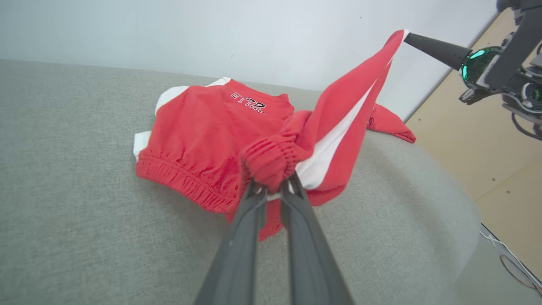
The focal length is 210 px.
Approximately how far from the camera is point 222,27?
0.480 meters

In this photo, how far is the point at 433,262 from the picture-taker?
0.240 meters

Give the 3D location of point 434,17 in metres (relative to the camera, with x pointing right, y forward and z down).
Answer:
(0.660, 0.800, -0.524)

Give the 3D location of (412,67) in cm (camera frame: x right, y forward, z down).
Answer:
(69.0, 98.9, -38.9)

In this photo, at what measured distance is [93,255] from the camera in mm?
129

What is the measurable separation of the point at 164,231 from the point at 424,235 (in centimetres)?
31.0

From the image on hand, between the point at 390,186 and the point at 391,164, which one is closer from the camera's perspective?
the point at 390,186

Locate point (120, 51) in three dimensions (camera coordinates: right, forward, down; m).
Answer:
(-0.310, 0.414, -0.197)

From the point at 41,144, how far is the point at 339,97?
242 mm

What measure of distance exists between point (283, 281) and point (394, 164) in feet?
1.030

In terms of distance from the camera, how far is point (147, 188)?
172mm

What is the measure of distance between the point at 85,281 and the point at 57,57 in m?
0.459

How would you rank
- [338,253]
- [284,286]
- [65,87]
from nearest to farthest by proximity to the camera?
[284,286]
[338,253]
[65,87]

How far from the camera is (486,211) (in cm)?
93.7

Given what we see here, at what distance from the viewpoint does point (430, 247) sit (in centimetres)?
25.7

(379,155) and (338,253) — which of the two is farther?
(379,155)

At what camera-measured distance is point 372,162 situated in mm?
349

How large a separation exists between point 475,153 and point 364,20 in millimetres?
908

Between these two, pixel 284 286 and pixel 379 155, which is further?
pixel 379 155

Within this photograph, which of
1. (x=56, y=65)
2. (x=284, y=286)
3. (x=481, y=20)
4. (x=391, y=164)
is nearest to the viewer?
(x=284, y=286)

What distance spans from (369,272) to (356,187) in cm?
10.6

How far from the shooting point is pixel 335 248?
0.202m

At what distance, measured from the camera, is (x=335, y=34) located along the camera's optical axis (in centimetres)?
65.7
